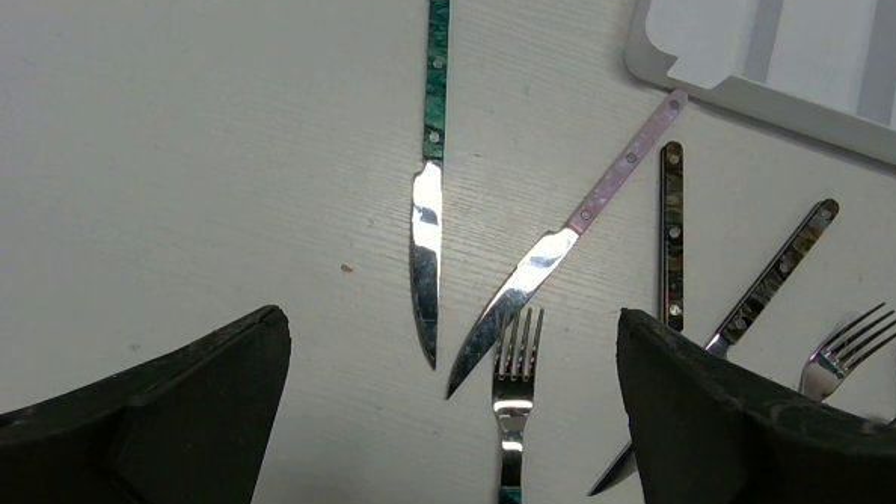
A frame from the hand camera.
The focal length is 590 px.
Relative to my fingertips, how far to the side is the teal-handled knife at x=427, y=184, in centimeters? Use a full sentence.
Laterally, the teal-handled knife at x=427, y=184 lies away from the gripper tips by 2.1 centimetres to the left.
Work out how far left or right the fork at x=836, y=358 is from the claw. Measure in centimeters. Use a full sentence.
Measured sideways from the fingers, the position of the fork at x=836, y=358 is 22.8 centimetres to the right.
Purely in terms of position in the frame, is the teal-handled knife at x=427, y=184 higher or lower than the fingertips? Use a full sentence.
The teal-handled knife at x=427, y=184 is higher in the frame.
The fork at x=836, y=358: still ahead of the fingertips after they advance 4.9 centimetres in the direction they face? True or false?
True.
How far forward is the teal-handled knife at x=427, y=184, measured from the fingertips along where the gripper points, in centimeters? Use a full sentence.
Measured along the approach axis, the fingertips are short of the teal-handled knife at x=427, y=184 by 16.9 centimetres.
